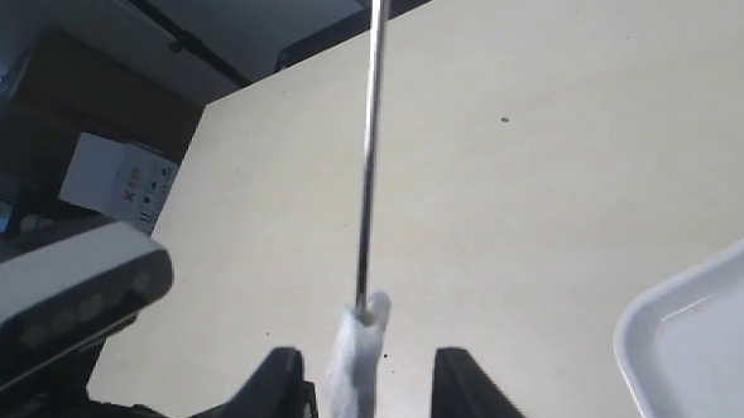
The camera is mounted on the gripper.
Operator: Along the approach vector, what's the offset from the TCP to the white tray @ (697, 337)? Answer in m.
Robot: approximately 0.176 meters
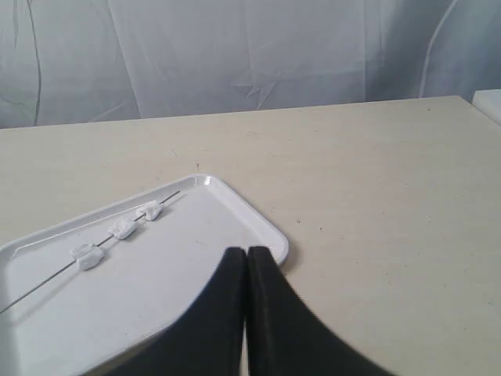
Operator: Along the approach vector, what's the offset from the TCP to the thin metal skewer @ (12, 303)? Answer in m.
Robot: approximately 0.189 meters
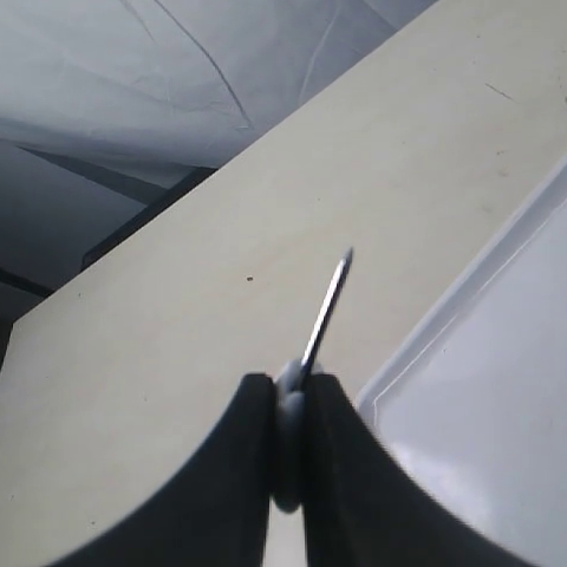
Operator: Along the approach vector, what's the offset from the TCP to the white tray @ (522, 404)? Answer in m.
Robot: approximately 0.176 meters
